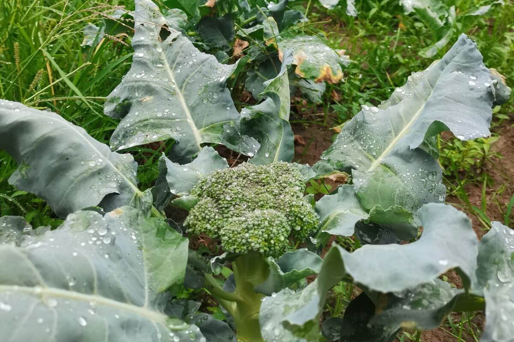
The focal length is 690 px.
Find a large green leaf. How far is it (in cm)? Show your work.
Position in the image: (407, 130)
Edge pixels: (356, 187), (482, 66)
Size in the image = √((482 − 356)² + (187 − 66)²) = 175 px
True size ≈ 17.5 cm
Distance = focal length × true size ÷ size in the image = 690 × 17.5 ÷ 175 = 69.0 cm
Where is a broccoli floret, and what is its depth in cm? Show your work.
Position in the image: (252, 208)
Edge pixels: (191, 209), (313, 209)
Size in the image = 313 − 191 = 122 px
True size ≈ 11.2 cm
Distance = focal length × true size ÷ size in the image = 690 × 11.2 ÷ 122 = 63.3 cm
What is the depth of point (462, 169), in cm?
96.3
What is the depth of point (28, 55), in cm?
89.3
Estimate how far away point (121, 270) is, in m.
0.564
